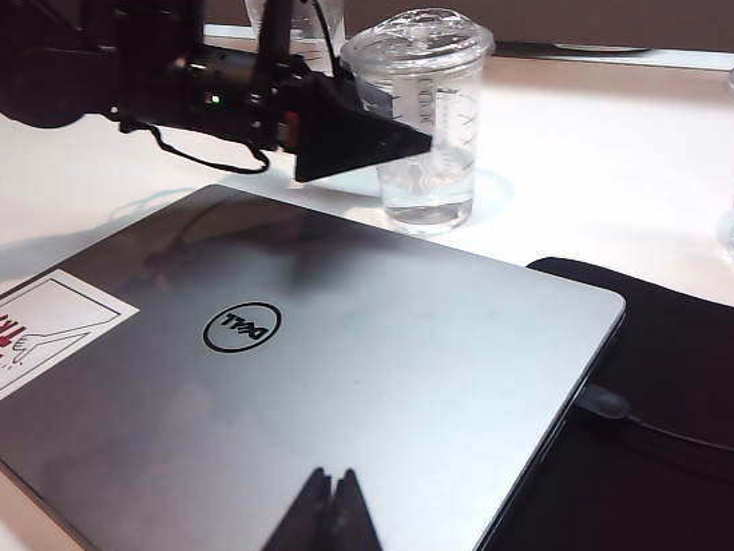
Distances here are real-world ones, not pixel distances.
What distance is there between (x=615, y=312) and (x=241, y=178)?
1.114 feet

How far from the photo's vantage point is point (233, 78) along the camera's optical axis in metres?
0.345

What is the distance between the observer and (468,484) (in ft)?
0.732

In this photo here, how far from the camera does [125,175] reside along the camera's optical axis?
0.552m

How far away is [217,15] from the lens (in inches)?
35.51

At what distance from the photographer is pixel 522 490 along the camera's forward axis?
227mm

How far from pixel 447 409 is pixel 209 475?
9.7cm

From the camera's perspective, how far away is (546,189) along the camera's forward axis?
447mm

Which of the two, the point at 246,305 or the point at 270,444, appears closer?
the point at 270,444

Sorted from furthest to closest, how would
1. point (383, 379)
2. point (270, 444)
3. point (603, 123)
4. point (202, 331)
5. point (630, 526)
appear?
point (603, 123)
point (202, 331)
point (383, 379)
point (270, 444)
point (630, 526)

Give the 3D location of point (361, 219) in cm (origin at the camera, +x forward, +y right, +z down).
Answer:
(44.1, -0.4, -4.0)

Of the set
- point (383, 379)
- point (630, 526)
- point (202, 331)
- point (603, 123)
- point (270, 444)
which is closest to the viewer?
point (630, 526)

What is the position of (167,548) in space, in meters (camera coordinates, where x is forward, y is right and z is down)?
(0.219, -0.069, 0.095)

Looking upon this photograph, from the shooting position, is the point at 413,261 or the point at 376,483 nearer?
the point at 376,483

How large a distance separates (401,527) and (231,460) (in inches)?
2.96

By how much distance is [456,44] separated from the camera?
0.339 metres

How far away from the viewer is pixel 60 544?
0.820 feet

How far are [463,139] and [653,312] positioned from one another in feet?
0.497

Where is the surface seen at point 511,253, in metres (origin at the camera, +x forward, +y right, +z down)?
(0.384, 0.092, -0.014)

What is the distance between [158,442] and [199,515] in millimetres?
45

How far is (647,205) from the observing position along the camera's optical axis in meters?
0.414

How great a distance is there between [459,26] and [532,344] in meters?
0.198
